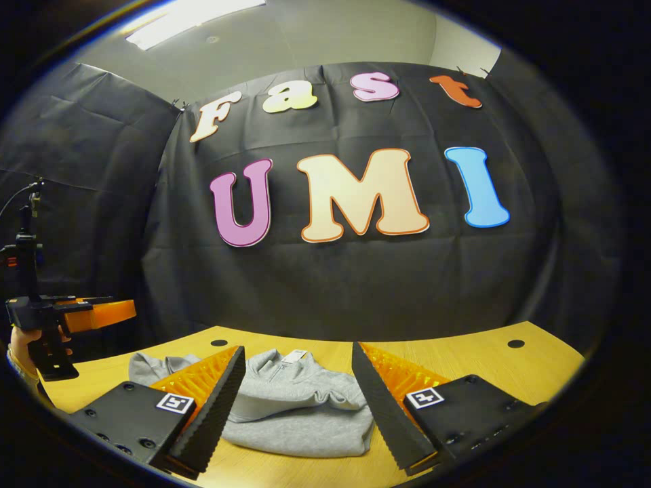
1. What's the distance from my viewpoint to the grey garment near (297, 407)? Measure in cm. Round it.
25
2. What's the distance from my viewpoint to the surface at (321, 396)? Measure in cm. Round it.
29
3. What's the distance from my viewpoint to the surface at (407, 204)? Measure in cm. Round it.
57
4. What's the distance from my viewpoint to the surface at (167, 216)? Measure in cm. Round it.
78
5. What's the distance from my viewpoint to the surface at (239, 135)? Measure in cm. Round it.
73
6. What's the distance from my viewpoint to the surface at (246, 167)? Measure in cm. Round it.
70
